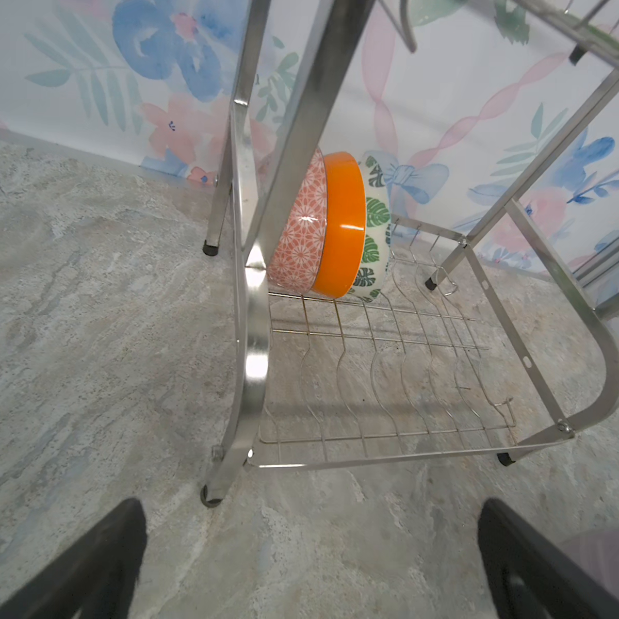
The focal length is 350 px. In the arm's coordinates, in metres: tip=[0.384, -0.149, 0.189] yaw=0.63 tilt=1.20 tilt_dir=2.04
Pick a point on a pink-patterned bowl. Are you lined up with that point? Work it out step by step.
Pink-patterned bowl: at (294, 265)
Going straight down, the gripper lands at: (207, 586)
Gap right in the image ≈ 0.015 m
Gap up in the image ≈ 0.176 m
Image right, in the arm's axes = (cos(yaw), sin(yaw)) = (cos(0.63), sin(0.63)) = (0.808, 0.589)
Image up, in the arm's axes = (-sin(yaw), cos(yaw)) = (-0.589, 0.808)
Move = gap right * image right + gap up * image up = 0.015 * (0.808, 0.589) + 0.176 * (-0.589, 0.808) = (-0.092, 0.151) m
Target = tip + move = (0.384, -0.149) + (-0.092, 0.151) = (0.292, 0.002) m
Length of the move = sqrt((-0.092)^2 + 0.151^2) = 0.177 m
Lined up (within 0.02 m)? 0.177 >= 0.02, so no
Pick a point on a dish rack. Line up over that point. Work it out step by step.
Dish rack: at (384, 390)
Going straight down, the gripper lands at: (207, 586)
Gap right in the image ≈ 0.151 m
Gap up in the image ≈ 0.158 m
Image right, in the arm's axes = (cos(yaw), sin(yaw)) = (cos(0.63), sin(0.63)) = (0.808, 0.589)
Image up, in the arm's axes = (-sin(yaw), cos(yaw)) = (-0.589, 0.808)
Move = gap right * image right + gap up * image up = 0.151 * (0.808, 0.589) + 0.158 * (-0.589, 0.808) = (0.029, 0.217) m
Target = tip + move = (0.384, -0.149) + (0.029, 0.217) = (0.413, 0.068) m
Length of the move = sqrt(0.029^2 + 0.217^2) = 0.219 m
Lined up already (within 0.02 m)? 0.219 >= 0.02, so no
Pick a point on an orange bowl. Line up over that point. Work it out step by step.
Orange bowl: at (346, 188)
Going straight down, the gripper lands at: (207, 586)
Gap right in the image ≈ 0.036 m
Gap up in the image ≈ 0.213 m
Image right, in the arm's axes = (cos(yaw), sin(yaw)) = (cos(0.63), sin(0.63)) = (0.808, 0.589)
Image up, in the arm's axes = (-sin(yaw), cos(yaw)) = (-0.589, 0.808)
Move = gap right * image right + gap up * image up = 0.036 * (0.808, 0.589) + 0.213 * (-0.589, 0.808) = (-0.096, 0.193) m
Target = tip + move = (0.384, -0.149) + (-0.096, 0.193) = (0.288, 0.044) m
Length of the move = sqrt((-0.096)^2 + 0.193^2) = 0.216 m
Lined up already (within 0.02 m)? 0.216 >= 0.02, so no
